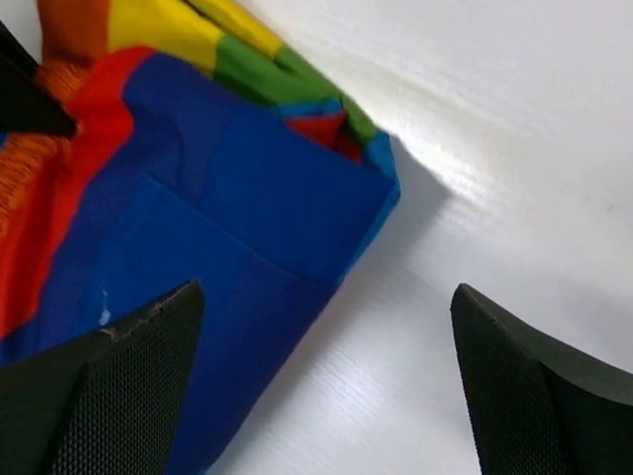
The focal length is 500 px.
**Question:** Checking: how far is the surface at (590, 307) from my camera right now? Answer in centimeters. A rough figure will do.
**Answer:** 21 cm.

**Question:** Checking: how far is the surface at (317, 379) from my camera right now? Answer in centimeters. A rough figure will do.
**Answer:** 26 cm.

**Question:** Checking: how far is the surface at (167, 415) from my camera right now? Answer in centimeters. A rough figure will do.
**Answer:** 12 cm.

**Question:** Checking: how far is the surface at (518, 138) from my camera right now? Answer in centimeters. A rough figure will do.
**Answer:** 21 cm.

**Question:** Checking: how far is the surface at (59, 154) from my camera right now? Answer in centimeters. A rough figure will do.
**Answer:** 28 cm.

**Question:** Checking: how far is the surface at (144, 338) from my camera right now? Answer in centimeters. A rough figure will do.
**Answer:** 11 cm.

